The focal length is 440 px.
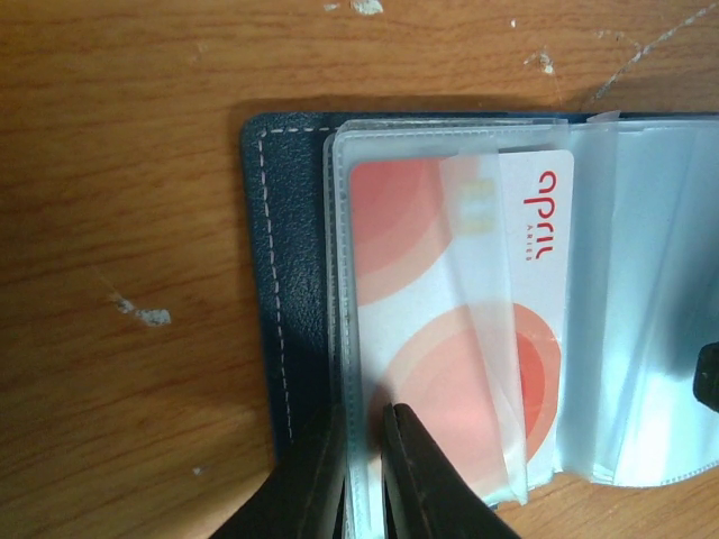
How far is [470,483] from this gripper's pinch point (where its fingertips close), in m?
0.032

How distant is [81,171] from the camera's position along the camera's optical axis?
0.072 m

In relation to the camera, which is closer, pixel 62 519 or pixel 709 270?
pixel 62 519

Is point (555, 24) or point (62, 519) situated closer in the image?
point (62, 519)

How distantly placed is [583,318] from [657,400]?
0.129ft

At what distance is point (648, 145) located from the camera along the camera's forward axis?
0.106 meters

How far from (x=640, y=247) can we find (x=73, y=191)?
0.127 meters

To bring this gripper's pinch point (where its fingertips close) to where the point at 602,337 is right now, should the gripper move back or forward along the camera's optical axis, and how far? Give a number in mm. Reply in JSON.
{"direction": "forward", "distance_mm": 21}

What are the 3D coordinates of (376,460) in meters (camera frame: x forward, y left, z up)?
(0.095, -0.005, -0.041)

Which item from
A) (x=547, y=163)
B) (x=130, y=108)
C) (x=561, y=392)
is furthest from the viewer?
(x=561, y=392)

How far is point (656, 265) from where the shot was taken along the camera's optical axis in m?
0.116

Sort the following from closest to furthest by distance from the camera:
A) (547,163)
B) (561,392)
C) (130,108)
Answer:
(130,108), (547,163), (561,392)

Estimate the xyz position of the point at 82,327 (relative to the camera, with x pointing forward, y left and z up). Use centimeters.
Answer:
(7.6, 4.8, -1.0)

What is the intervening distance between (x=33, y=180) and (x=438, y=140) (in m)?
0.071

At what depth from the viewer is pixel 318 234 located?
86 millimetres

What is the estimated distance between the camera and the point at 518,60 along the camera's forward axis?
0.104 metres

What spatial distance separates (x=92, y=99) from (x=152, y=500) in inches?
2.96

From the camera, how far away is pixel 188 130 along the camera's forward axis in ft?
0.254

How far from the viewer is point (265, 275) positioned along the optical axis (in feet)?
0.280

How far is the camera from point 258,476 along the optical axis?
9.5cm

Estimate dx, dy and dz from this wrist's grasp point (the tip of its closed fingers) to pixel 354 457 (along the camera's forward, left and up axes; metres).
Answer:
(-0.002, 0.002, -0.005)

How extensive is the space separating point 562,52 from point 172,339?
0.113m

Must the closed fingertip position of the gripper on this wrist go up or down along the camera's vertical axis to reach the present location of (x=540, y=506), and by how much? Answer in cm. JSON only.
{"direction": "down", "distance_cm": 4.0}

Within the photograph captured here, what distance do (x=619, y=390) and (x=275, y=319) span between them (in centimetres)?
9.8

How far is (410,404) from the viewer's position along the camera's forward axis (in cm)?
9.5

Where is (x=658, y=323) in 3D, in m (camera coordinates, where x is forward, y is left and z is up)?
(0.121, -0.084, -0.015)

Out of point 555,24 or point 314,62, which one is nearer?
point 314,62
